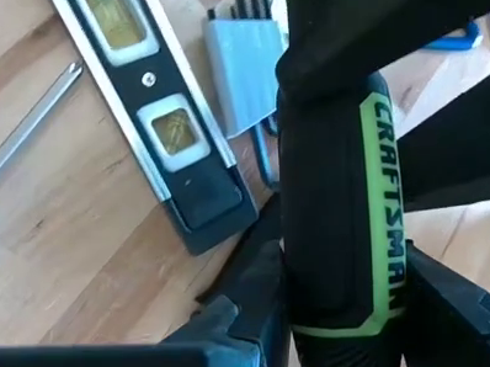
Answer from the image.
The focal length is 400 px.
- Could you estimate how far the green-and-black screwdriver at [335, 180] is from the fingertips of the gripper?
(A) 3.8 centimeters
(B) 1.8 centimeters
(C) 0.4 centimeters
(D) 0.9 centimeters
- (A)
